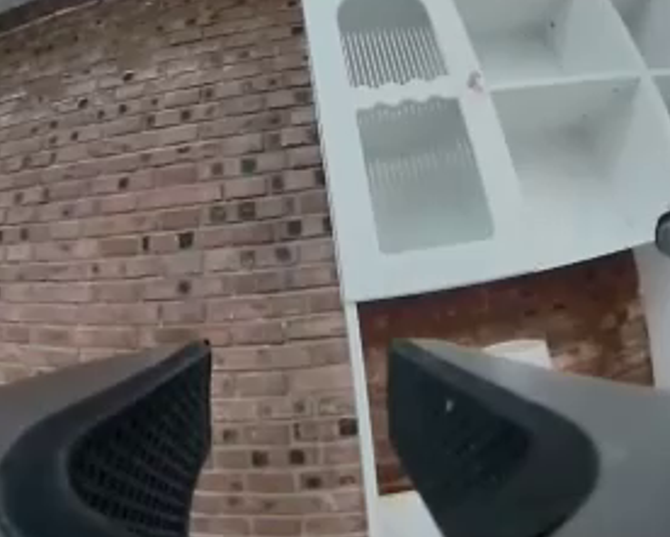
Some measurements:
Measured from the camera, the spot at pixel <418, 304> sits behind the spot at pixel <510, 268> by 12.8 inches.
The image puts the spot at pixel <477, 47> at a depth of 33.0 inches.
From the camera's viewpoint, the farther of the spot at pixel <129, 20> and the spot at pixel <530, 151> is the spot at pixel <129, 20>.
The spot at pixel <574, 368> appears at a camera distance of 33.7 inches.
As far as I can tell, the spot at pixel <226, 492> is 33.6 inches from the camera.
